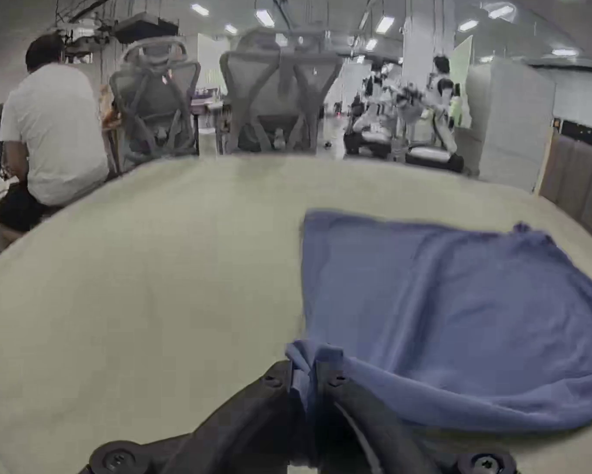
Query: Report the depth value at the surface at (517, 315).
A. 39.2 cm
B. 20.7 cm
Result: B. 20.7 cm
Query: Report the depth value at the surface at (472, 172).
A. 434.6 cm
B. 262.0 cm
C. 158.0 cm
D. 720.9 cm
Result: B. 262.0 cm
Query: Report the depth value at the surface at (277, 132).
A. 108.4 cm
B. 50.6 cm
C. 23.6 cm
Result: A. 108.4 cm
Query: Report the depth value at the surface at (332, 414).
A. 7.1 cm
B. 24.8 cm
C. 13.3 cm
D. 46.2 cm
Result: A. 7.1 cm
